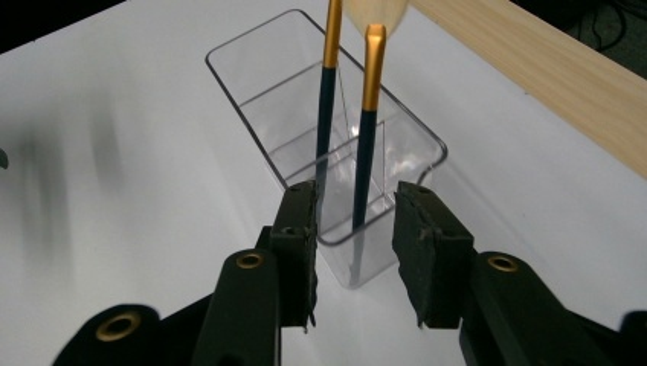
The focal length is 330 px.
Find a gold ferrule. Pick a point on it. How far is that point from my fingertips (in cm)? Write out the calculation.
Where the fingertips would meet: pixel (349, 208), depth ≈ 11.2 cm
Gold ferrule: pixel (376, 31), depth ≈ 13.4 cm
Forward = object depth − fingertip depth = 13.4 − 11.2 = 2.2 cm
Right of the fingertips ≈ 1.3 cm
Down from the fingertips ≈ -7.0 cm
Straight-line distance = √(forward² + right² + down²) = √(2.2² + 1.3² + (-7.0)²) = 7.5 cm
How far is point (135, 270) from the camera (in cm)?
24.1
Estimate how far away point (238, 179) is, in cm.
26.4
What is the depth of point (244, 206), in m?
0.251
